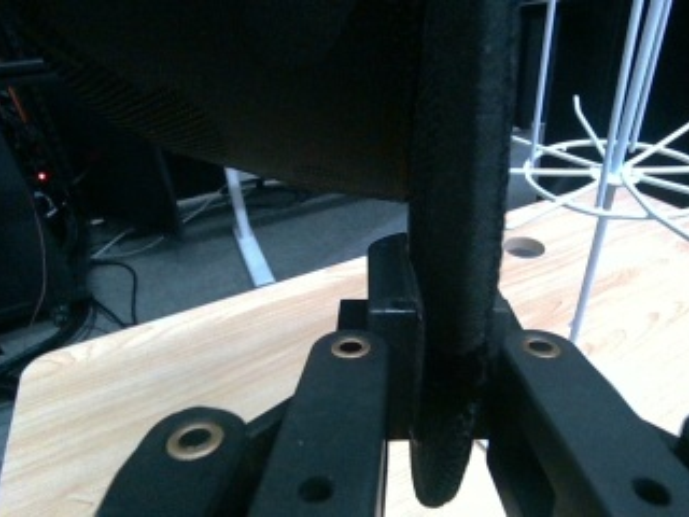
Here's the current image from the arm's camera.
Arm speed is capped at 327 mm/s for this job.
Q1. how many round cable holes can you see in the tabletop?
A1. just one

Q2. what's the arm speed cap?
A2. 327 mm/s

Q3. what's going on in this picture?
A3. A black gripper has a dark fabric item between its jaws over a light wood table, with a white wire rack to the right and cables on the floor behind.

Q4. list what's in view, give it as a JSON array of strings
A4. ["black gripper jaws", "dark fabric item", "light wood tabletop", "white wire rack", "cables", "white metal leg", "small red light", "grey floor"]

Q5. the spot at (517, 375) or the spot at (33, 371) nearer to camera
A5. the spot at (517, 375)

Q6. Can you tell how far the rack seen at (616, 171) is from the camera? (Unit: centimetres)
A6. 25.0 cm

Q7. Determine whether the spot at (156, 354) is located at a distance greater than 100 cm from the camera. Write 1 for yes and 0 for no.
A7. 0

